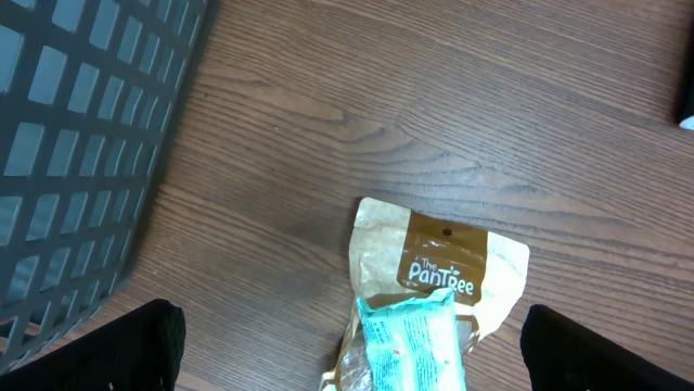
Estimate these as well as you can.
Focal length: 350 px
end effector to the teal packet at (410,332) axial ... 12.3 centimetres.
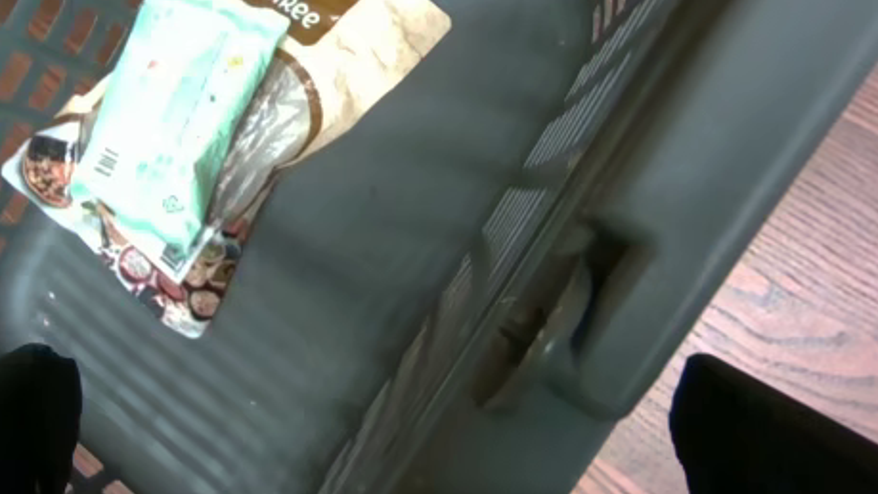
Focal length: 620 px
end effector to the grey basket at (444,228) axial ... 20.1 centimetres.
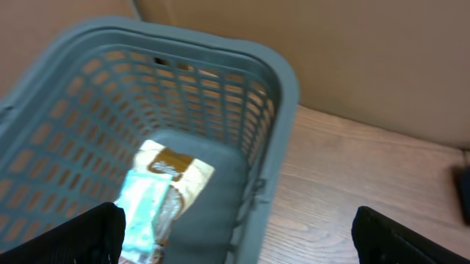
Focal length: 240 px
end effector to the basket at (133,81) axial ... 30.2 centimetres.
